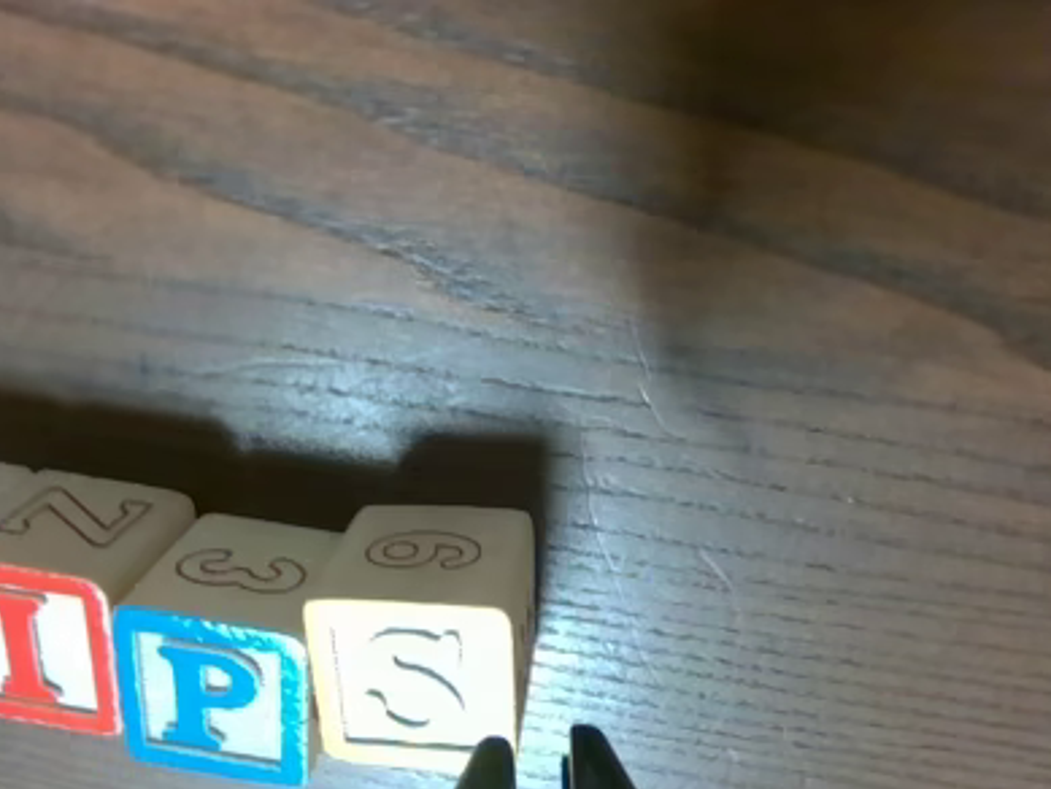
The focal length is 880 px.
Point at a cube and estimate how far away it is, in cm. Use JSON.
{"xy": [420, 606], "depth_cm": 12.3}
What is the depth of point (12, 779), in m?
0.19
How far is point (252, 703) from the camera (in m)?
0.13
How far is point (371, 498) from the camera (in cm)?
15.0
